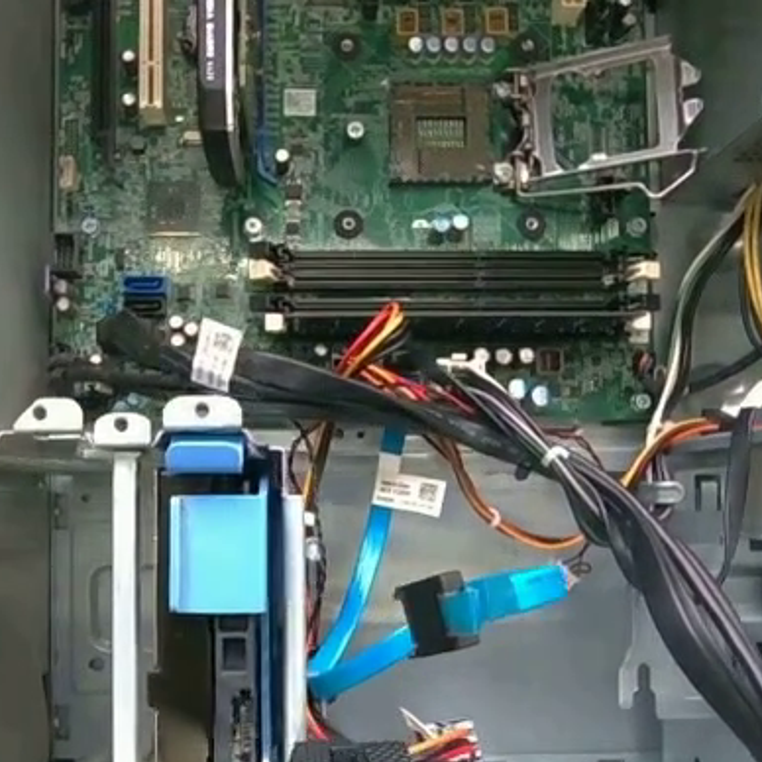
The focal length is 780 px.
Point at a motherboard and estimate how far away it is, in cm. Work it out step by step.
Pixel: (281, 167)
Edge pixels: (55, 211), (649, 211)
Apparent size = 649 - 55 = 594 px
Real size ~ 24.3 cm
Distance from the camera = focal length * real size / apparent size = 780 * 24.3 / 594 = 31.9 cm
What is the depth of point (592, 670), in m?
0.329
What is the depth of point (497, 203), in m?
0.319
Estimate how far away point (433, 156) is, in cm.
31.7
